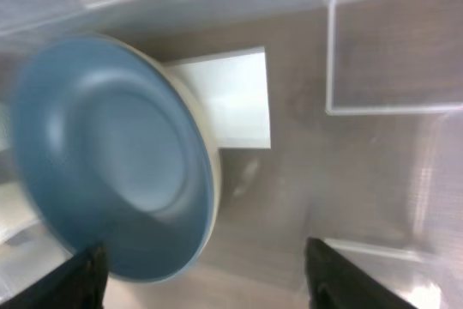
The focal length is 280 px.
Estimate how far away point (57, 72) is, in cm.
22.4
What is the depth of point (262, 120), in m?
0.208
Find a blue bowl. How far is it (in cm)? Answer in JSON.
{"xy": [111, 154], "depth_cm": 26.8}
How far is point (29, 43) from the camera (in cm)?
29.1
